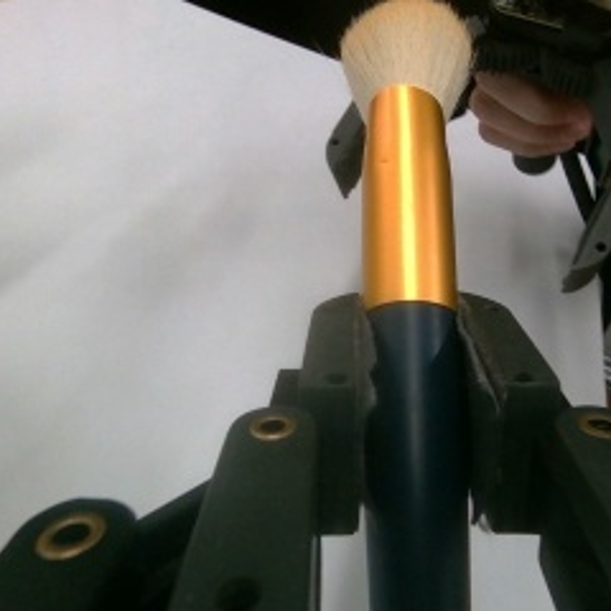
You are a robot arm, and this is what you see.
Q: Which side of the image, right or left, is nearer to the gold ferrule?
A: right
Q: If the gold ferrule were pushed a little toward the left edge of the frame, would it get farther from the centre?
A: no
